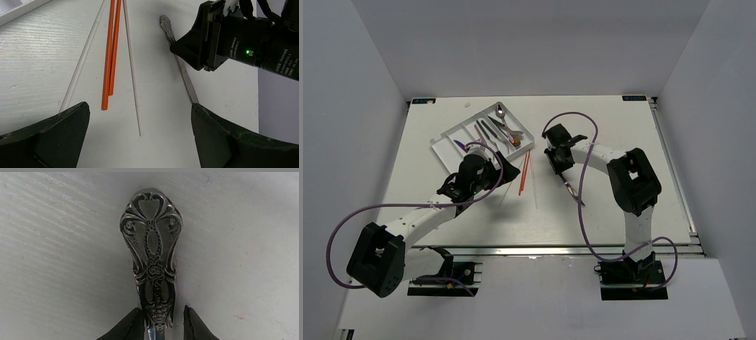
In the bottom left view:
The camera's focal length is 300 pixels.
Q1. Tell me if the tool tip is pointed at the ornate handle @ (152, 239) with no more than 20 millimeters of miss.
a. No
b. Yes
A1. a. No

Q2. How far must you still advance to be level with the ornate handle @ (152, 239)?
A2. 1.2 centimeters.

